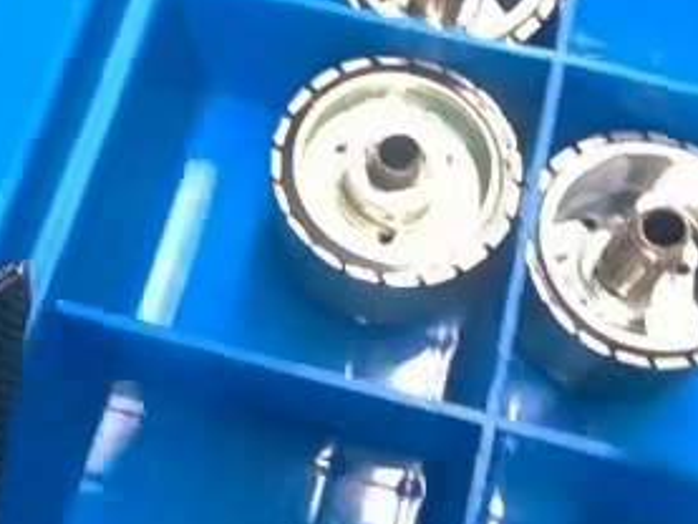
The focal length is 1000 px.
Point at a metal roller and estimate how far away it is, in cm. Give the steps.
Pixel: (396, 165)
Edges: (300, 268), (480, 88)
Size in pixels = √((480 - 300)² + (268 - 88)²) = 255 px
Real size ≈ 3.9 cm
Depth = focal length · real size / size in pixels = 1000 · 3.9 / 255 = 15.3 cm
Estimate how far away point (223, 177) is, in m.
0.177
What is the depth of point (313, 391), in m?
0.135
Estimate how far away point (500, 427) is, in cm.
12.7
